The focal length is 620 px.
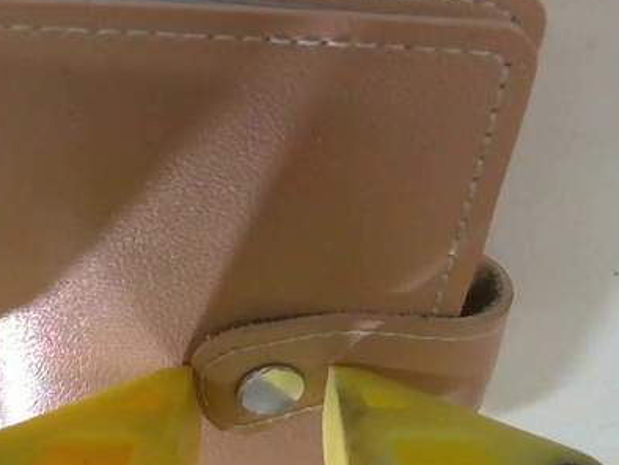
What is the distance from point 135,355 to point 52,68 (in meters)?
0.044

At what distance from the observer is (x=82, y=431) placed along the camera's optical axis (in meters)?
0.071

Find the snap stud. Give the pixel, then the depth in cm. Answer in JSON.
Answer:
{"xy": [271, 391], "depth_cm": 9.1}

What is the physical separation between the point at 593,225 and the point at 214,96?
0.209 ft

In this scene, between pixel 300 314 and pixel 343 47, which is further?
pixel 300 314

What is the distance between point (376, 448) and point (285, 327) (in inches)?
0.83

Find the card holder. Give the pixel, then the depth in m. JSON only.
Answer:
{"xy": [214, 164], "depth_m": 0.071}

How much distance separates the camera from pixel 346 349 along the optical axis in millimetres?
87

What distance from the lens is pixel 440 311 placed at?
85mm

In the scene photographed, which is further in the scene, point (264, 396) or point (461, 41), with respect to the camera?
point (264, 396)

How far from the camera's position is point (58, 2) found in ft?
0.197

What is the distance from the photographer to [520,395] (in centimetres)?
12.0

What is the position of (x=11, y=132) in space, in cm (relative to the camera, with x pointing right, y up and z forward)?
(-3.4, 1.1, 6.8)

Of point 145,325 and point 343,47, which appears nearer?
point 343,47

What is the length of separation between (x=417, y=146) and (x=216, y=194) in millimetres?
24

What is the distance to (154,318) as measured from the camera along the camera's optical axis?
8.5 cm

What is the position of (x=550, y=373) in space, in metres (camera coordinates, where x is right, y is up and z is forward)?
(0.043, -0.025, 0.116)

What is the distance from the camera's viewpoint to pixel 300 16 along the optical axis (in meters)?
0.061

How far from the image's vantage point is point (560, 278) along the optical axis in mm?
104
